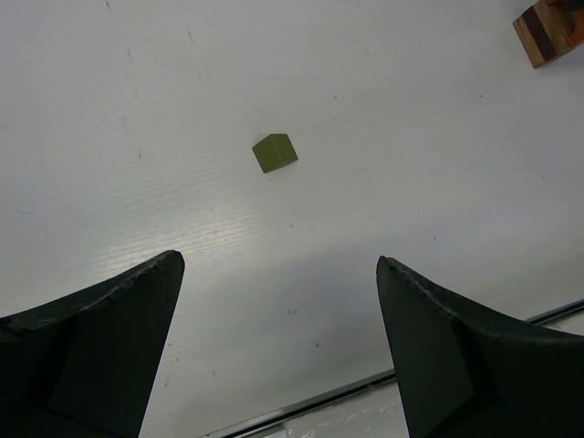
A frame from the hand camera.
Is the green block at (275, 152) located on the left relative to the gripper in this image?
Yep
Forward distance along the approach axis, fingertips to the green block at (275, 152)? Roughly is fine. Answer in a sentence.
Counting only the direction the gripper points, the green block at (275, 152) is ahead of the jaw tips by 19 cm.
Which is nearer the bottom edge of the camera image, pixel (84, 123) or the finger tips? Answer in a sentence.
The finger tips are closer to the bottom edge than pixel (84, 123).
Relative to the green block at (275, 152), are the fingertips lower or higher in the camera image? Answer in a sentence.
In the camera image, the fingertips appear lower than the green block at (275, 152).
